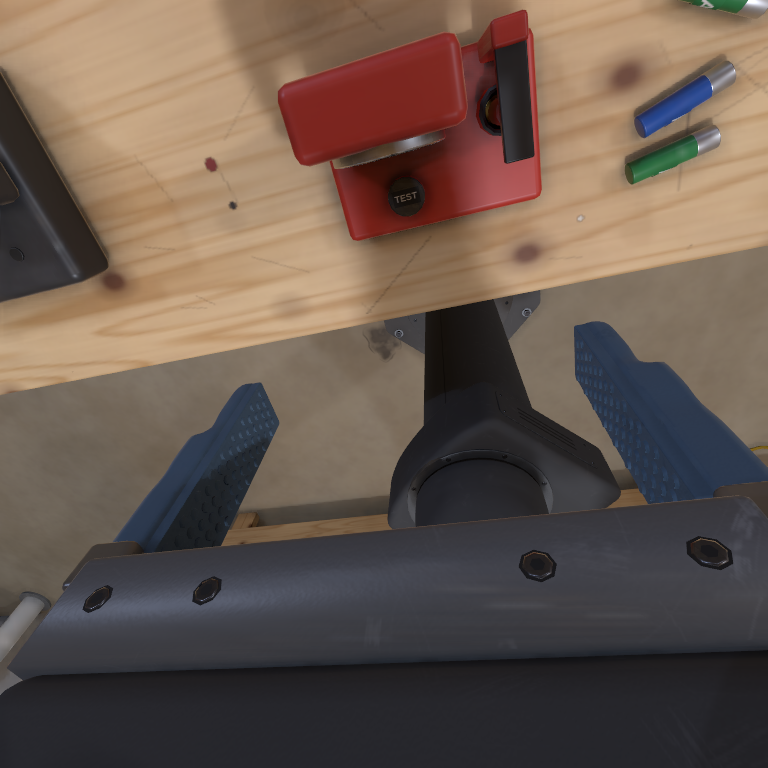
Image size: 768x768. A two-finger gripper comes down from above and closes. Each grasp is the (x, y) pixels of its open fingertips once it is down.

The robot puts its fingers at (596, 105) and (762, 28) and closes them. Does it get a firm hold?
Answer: No

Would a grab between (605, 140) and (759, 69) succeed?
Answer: Yes

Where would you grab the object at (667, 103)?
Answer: [[602, 135], [762, 64]]

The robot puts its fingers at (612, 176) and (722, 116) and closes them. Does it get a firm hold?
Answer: Yes

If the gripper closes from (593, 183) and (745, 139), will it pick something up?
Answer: Yes

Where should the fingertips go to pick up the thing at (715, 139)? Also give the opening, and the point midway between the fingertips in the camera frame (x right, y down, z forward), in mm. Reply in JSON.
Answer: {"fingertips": [[606, 176], [732, 129]], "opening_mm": 72, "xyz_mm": [178, -145, 269]}

